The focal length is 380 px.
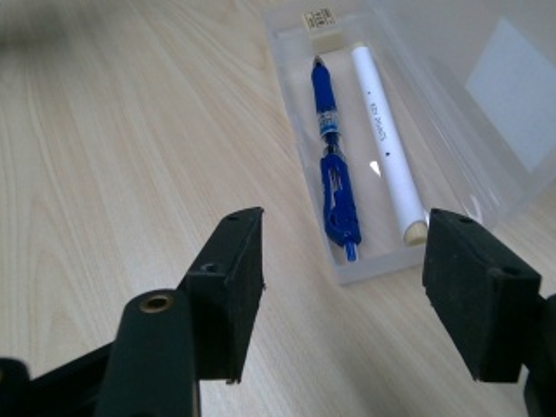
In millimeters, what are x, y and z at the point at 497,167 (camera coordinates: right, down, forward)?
(98, -18, 161)

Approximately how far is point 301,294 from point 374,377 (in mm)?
46

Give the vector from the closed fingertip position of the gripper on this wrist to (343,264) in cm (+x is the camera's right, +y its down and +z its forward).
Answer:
(1.2, 1.9, 5.8)

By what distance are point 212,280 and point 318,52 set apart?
0.752ft

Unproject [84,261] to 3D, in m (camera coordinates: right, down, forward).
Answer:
(-0.101, 0.028, 0.206)

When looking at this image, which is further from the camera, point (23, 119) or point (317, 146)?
point (23, 119)

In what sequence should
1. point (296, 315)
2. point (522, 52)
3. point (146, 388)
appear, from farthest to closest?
point (296, 315) → point (522, 52) → point (146, 388)

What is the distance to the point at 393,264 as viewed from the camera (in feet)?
0.542

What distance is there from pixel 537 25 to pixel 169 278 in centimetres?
18.5

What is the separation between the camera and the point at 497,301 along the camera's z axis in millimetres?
66

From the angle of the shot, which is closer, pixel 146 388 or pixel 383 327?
pixel 146 388

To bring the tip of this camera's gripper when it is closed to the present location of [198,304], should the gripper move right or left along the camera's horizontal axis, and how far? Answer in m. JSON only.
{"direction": "left", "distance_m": 0.032}

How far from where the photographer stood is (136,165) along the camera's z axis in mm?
238

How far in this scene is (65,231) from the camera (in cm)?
22.0

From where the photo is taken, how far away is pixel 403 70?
23.5 centimetres

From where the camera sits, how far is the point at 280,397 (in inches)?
5.80

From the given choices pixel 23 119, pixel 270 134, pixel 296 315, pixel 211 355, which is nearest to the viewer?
pixel 211 355

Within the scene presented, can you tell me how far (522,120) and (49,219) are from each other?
246 millimetres

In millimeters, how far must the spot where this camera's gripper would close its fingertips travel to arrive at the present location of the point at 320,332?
65

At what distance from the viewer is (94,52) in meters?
0.325

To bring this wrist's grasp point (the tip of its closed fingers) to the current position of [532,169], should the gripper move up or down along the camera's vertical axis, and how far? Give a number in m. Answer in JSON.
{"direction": "up", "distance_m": 0.021}

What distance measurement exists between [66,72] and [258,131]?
18.9 centimetres

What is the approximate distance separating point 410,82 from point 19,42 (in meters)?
0.351

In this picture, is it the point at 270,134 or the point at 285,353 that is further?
the point at 270,134

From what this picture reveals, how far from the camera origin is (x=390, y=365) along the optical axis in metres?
0.144

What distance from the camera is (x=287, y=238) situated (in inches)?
7.31

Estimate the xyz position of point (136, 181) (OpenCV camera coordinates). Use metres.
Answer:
(-0.083, -0.016, 0.231)
